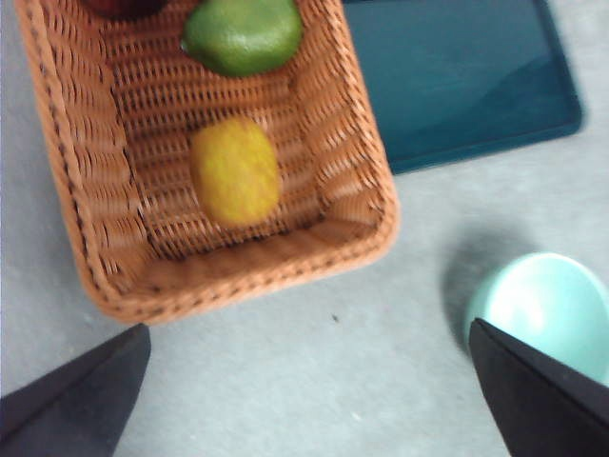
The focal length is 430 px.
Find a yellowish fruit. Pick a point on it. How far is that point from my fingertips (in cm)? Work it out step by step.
Where the fingertips would meet: pixel (315, 332), depth ≈ 12.3 cm
Yellowish fruit: pixel (235, 171), depth ≈ 26.8 cm
Forward = object depth - fingertip depth = 26.8 - 12.3 = 14.5 cm
Right of the fingertips ≈ -4.8 cm
Down from the fingertips ≈ -6.5 cm
Total distance = √(forward² + right² + down²) = √(14.5² + (-4.8)² + (-6.5)²) = 16.6 cm
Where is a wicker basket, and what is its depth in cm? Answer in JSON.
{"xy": [356, 180], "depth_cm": 29.7}
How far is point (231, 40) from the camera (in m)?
0.283
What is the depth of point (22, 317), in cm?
27.5
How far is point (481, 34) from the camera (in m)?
0.404
